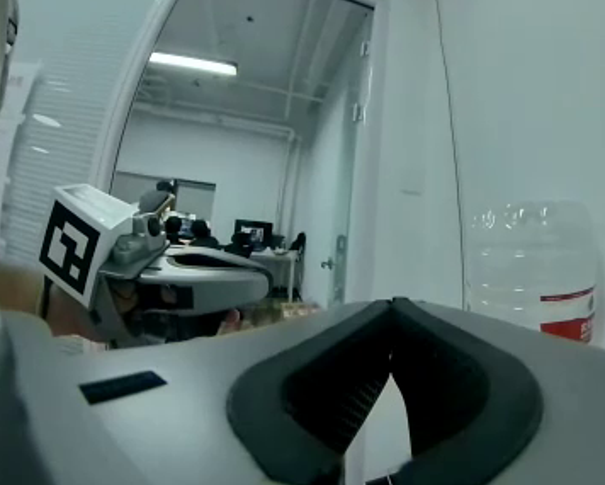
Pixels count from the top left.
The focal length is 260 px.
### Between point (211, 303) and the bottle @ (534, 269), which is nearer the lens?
point (211, 303)

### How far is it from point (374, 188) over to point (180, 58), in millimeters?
about 3144mm

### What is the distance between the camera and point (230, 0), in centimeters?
about 235.5cm

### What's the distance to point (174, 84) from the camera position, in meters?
about 3.978m

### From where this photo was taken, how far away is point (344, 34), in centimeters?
about 235.8cm

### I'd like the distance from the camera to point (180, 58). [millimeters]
about 2650mm

